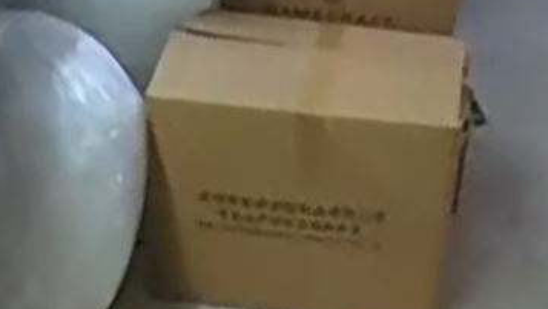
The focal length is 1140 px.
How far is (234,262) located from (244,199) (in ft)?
0.421

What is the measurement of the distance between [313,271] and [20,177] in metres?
0.620

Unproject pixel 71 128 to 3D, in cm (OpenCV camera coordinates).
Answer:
(-27.2, -3.5, 153.6)

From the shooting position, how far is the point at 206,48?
1.966 meters

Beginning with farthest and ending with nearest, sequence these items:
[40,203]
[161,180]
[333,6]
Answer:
[333,6] → [161,180] → [40,203]

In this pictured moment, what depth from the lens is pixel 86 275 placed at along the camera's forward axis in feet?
5.325

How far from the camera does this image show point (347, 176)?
1.832 m

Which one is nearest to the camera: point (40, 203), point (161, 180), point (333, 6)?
point (40, 203)

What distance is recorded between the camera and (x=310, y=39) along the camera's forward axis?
1.992m

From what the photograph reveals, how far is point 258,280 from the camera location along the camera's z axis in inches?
77.22

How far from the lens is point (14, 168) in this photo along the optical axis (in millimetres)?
1500

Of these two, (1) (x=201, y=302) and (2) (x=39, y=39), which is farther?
(1) (x=201, y=302)

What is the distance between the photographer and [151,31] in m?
1.932

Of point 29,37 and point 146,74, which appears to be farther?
point 146,74

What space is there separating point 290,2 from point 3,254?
845 mm

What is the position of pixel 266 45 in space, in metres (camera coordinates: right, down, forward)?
(-0.013, -0.188, 1.966)

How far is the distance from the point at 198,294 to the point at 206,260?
0.071m

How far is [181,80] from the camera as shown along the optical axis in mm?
1997

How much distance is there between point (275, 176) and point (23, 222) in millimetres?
465

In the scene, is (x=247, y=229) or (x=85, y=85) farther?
(x=247, y=229)

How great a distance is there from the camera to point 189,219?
1905mm

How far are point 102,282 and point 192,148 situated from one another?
0.285 meters

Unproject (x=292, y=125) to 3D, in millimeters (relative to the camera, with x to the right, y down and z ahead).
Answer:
(29, -46, 1780)
